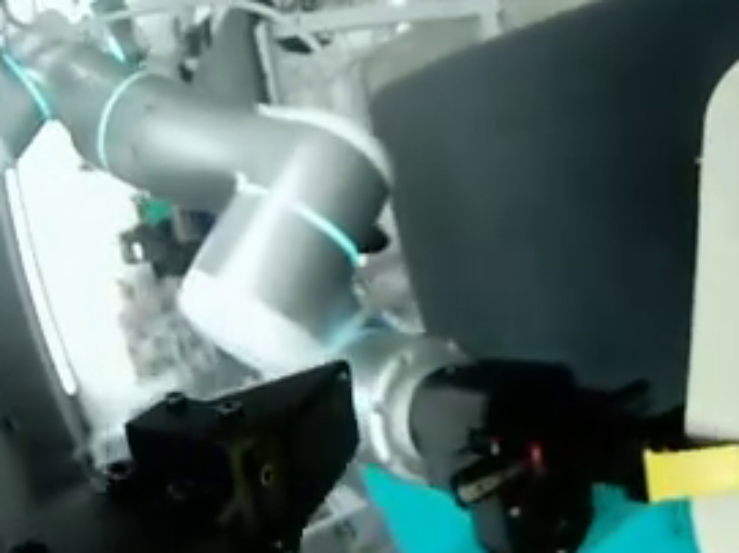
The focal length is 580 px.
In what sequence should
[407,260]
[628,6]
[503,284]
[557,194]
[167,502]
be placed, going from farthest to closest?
[407,260], [503,284], [557,194], [628,6], [167,502]

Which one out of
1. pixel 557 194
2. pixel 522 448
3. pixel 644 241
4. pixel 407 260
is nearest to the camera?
pixel 522 448

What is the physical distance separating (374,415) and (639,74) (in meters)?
0.28

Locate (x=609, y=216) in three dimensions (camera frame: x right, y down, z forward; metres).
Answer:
(0.178, -0.043, 0.402)

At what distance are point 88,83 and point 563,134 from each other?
1.370ft

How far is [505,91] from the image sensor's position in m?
0.47

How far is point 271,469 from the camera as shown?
0.279 ft

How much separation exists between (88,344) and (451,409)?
5.84 meters

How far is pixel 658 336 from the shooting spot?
15.67 inches

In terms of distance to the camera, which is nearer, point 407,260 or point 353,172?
point 353,172

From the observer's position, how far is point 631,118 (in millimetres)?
351

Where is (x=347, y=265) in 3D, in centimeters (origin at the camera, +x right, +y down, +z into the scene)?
(-1.4, -0.7, 38.2)

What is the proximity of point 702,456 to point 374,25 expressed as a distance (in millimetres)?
1386

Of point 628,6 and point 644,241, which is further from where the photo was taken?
point 644,241

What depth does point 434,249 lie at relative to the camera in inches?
26.47

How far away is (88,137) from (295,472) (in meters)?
0.46

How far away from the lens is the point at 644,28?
1.031 ft

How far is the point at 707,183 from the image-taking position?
0.601 ft

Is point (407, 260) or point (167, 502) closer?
point (167, 502)

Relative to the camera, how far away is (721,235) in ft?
0.59

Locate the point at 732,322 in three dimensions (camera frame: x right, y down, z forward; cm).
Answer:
(12.9, 2.1, 17.9)

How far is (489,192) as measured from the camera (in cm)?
53.6

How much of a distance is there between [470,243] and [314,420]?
0.52 meters
